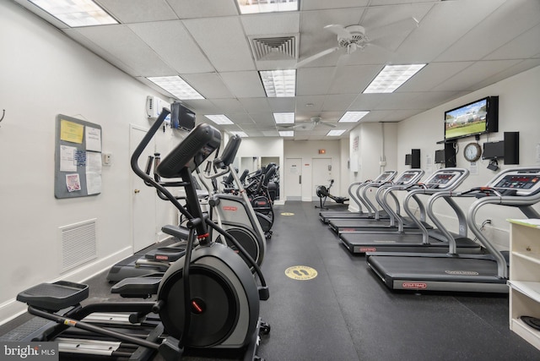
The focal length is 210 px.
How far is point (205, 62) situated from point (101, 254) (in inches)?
116

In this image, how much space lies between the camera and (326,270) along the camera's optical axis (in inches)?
112

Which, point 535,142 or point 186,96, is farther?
point 186,96

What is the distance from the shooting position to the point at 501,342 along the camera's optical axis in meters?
1.59

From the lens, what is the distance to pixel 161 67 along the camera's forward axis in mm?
3076

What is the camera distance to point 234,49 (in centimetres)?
264

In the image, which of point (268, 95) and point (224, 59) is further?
point (268, 95)

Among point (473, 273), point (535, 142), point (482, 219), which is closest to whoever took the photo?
point (473, 273)

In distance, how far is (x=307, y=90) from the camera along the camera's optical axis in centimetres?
394

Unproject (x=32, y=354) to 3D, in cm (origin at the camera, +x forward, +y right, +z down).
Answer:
(128, -143, 105)

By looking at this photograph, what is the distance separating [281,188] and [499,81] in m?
6.42

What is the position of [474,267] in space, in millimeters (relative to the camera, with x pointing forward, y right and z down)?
(2506, 2423, 1029)

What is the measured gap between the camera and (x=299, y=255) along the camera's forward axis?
336 centimetres

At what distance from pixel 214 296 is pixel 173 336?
1.38 feet

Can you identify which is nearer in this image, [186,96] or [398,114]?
[186,96]

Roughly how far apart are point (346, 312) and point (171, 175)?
1944 millimetres

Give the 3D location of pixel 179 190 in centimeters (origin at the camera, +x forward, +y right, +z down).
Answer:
(470, -201, 22)

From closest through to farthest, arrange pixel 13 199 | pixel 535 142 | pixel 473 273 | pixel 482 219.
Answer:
pixel 13 199
pixel 473 273
pixel 535 142
pixel 482 219

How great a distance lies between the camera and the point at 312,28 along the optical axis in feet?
7.47

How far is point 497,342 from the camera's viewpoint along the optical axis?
62.7 inches

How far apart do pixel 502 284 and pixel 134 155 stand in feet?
11.5

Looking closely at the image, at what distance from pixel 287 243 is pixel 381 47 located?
3.22 m

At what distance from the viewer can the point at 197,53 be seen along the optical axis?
2738mm
